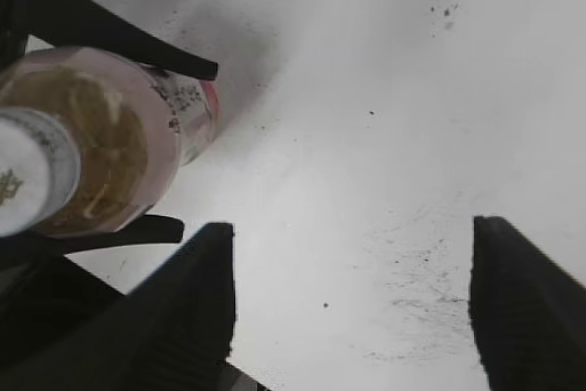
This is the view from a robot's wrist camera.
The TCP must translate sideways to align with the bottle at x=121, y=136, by 0.079 meters left.
